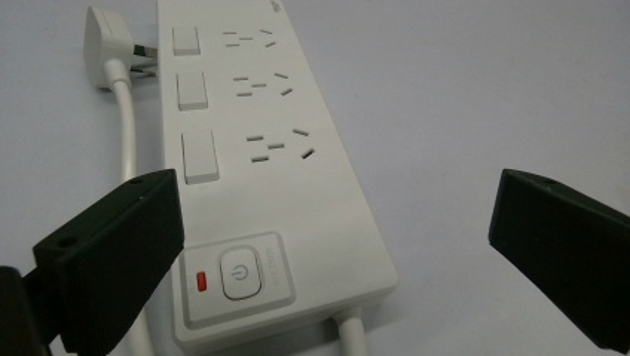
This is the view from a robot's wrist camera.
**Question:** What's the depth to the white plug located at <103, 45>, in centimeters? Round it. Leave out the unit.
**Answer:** 17

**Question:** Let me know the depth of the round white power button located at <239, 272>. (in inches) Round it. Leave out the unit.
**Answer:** 5

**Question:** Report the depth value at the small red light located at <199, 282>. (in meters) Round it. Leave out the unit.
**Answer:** 0.11

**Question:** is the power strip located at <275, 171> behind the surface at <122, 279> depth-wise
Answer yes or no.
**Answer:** yes

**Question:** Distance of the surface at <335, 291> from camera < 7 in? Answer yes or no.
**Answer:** yes

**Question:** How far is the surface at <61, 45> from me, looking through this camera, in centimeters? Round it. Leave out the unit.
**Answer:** 21

